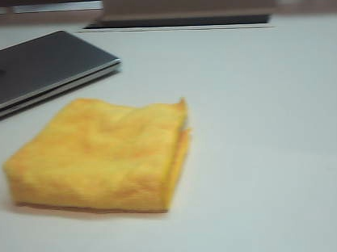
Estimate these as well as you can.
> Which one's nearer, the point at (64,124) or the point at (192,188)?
The point at (192,188)
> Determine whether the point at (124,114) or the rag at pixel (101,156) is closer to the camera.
The rag at pixel (101,156)
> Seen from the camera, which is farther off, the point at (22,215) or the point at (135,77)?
The point at (135,77)
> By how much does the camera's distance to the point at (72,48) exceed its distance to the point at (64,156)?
27.1 centimeters
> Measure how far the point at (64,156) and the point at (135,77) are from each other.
21.6 centimeters
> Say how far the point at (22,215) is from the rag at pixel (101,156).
8.5 centimeters
